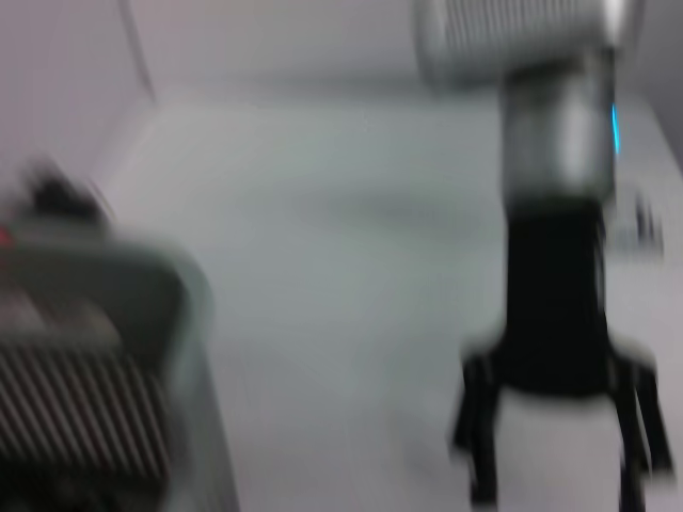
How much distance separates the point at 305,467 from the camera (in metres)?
0.439

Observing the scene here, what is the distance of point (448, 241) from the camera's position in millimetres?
612

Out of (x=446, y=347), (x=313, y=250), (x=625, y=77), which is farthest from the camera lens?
(x=625, y=77)

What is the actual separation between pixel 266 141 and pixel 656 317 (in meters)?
0.462

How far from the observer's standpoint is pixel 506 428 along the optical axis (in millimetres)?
454

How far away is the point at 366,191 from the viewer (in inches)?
26.90

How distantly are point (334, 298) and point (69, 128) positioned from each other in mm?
293

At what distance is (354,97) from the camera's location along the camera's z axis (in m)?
0.778

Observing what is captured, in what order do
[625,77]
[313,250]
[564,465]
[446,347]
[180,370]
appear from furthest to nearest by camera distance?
[625,77] → [313,250] → [446,347] → [564,465] → [180,370]

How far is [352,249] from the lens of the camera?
0.612 meters

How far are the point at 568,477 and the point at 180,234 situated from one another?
410 millimetres

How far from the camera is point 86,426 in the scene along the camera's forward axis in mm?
385

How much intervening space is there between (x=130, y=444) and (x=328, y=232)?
0.303 meters

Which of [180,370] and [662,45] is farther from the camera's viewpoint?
[662,45]

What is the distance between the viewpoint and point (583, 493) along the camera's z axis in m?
0.414

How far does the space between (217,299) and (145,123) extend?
0.306 metres

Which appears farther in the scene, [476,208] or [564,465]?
[476,208]

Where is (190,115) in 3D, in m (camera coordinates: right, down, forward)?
(-0.178, -0.178, 0.806)

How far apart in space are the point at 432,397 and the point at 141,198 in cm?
39.2

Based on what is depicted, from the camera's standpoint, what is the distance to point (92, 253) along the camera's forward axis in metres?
0.316

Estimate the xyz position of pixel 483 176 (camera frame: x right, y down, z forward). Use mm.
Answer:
(159, -88, 693)

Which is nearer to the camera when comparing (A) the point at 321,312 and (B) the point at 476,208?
(A) the point at 321,312

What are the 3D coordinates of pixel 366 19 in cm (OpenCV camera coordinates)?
(3.5, -26.4, 71.9)
